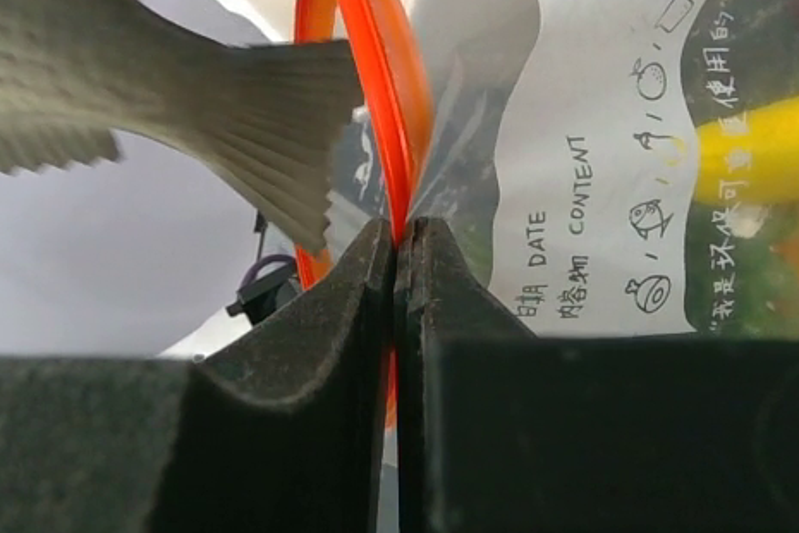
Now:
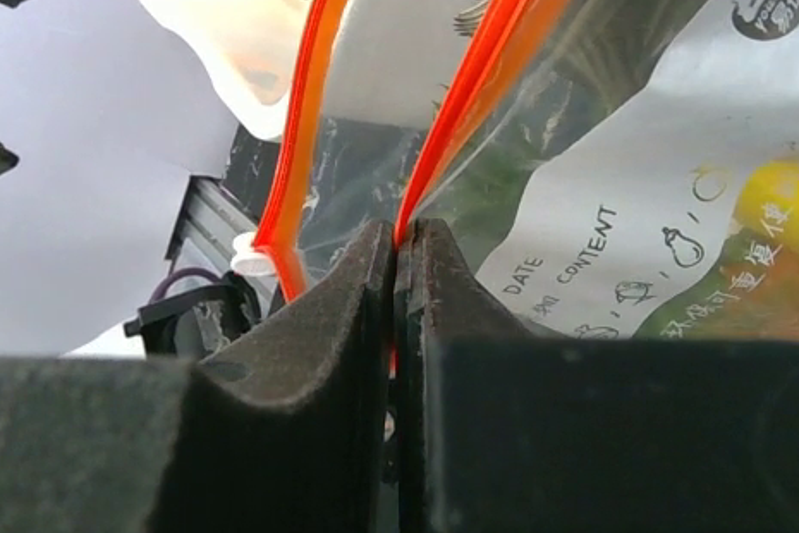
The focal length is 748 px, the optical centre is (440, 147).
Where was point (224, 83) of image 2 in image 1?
hidden
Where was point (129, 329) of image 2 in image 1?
[231, 310]
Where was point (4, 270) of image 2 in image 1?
[109, 257]
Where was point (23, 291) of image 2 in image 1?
[129, 275]
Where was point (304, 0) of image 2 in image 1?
out of view
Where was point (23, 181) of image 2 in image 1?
[115, 171]
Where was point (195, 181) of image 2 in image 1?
hidden
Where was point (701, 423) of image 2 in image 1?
on the gripper
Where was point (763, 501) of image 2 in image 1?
on the gripper
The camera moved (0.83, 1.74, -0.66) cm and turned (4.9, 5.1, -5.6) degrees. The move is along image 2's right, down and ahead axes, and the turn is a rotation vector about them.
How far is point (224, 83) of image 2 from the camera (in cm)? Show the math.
Same point in image 1: hidden, so can't triangulate
Depth by eye ≈ 46.0 cm
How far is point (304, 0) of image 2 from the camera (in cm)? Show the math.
Same point in image 1: out of view, so can't triangulate
Depth by eye ≈ 63.2 cm
